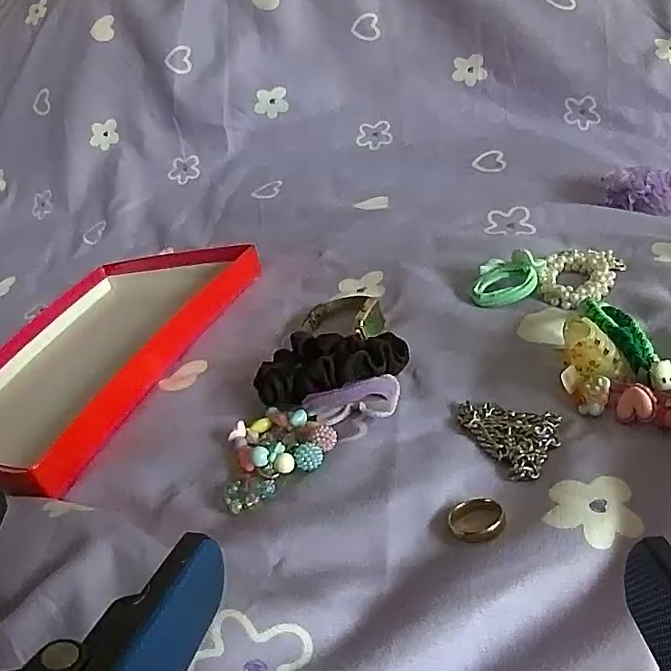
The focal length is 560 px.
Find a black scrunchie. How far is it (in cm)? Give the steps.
Position in the image: (319, 363)
Endpoints: (254, 381), (398, 337)
Apparent span = √((398 - 254)² + (381 - 337)²) = 151 px
Actual span ≈ 8.7 cm
Distance from the camera = focal length · actual span / apparent span = 560 · 8.7 / 151 = 32.3 cm
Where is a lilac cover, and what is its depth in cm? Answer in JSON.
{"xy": [72, 104], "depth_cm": 58.9}
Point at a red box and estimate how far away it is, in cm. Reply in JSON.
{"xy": [26, 420], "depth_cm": 36.0}
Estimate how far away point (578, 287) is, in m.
0.367
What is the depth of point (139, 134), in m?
0.617
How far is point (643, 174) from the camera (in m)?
0.453
